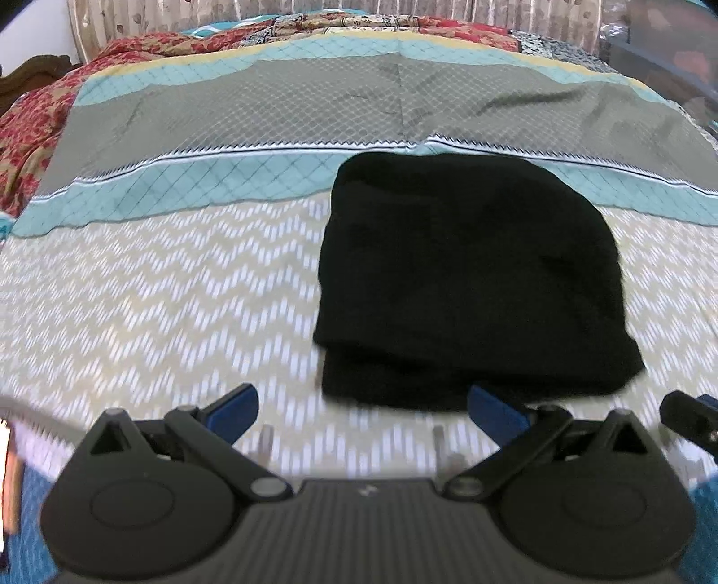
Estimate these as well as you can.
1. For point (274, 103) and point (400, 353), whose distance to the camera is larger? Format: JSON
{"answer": "point (274, 103)"}
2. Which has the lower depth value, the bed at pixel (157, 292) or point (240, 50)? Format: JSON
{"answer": "bed at pixel (157, 292)"}
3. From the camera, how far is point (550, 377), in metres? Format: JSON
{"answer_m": 0.17}
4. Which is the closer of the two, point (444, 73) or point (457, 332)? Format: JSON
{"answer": "point (457, 332)"}
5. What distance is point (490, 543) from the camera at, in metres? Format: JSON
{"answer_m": 0.04}
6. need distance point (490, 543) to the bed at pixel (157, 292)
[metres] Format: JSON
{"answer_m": 0.31}
